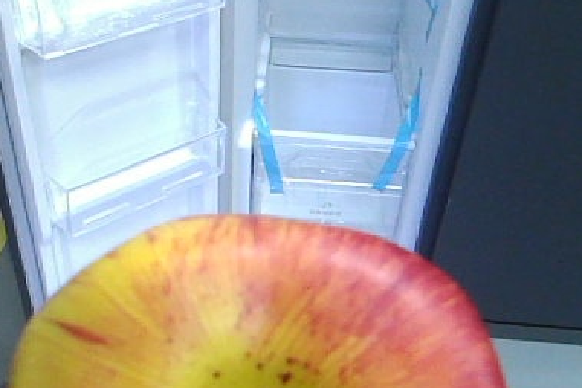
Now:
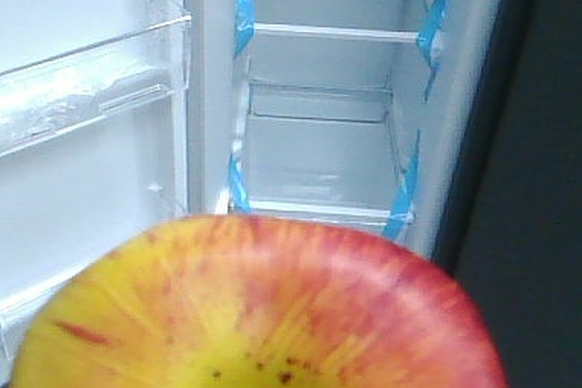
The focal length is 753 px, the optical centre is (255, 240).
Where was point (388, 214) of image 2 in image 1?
[393, 142]
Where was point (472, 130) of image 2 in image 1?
[465, 57]
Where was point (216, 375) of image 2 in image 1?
moved
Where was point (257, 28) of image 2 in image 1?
out of view
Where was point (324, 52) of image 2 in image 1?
[337, 8]
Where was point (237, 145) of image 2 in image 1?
[260, 84]
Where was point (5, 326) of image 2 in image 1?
[68, 212]
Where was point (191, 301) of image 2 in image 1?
moved
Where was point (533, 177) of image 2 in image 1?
[517, 97]
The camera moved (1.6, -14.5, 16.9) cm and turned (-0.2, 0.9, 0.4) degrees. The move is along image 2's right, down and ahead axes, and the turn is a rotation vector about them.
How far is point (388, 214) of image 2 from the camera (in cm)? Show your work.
In image 1: (393, 142)
Lens distortion: small
Corrected for the turn = (393, 142) rotated by (0.2, -0.9, -0.4) degrees = (380, 139)
Shift in y = 139 - 214 = -75 px
Pixels from centre = 139 - 240 = -101 px
Depth = (focal length * move down - pixels from centre * move ahead) / shift = (753 * (-14.5) - (-101) * 16.9) / (-75) = (-10918.5 - (-1706.9)) / (-75) = -9211.6 / (-75) = 122.8 cm
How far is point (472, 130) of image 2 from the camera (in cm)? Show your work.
In image 1: (465, 57)
Lens distortion: small
Corrected for the turn = (465, 57) rotated by (0.2, -0.9, -0.4) degrees = (451, 54)
Shift in y = 54 - 130 = -76 px
Pixels from centre = 54 - 240 = -186 px
Depth = (focal length * move down - pixels from centre * move ahead) / shift = (753 * (-14.5) - (-186) * 16.9) / (-76) = (-10918.5 - (-3143.4)) / (-76) = -7775.1 / (-76) = 102.3 cm
